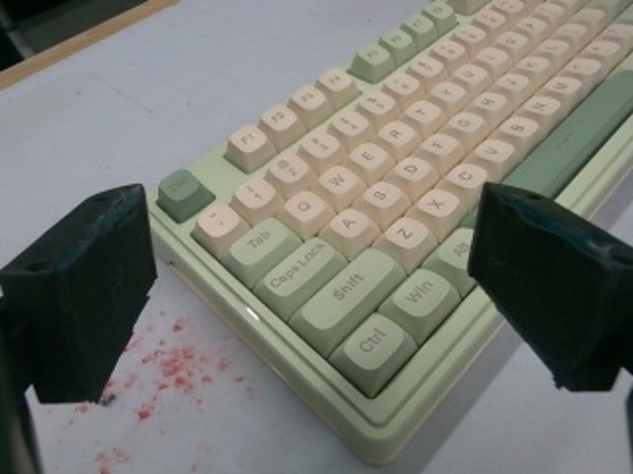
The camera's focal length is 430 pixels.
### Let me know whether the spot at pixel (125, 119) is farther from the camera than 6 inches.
yes

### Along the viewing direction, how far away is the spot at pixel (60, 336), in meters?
0.067 meters

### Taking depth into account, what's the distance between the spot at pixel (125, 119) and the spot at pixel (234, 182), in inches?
6.0 inches

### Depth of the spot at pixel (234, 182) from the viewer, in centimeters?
18.8 centimeters

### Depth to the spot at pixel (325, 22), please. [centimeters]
34.3 centimeters

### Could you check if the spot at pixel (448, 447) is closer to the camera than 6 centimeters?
no

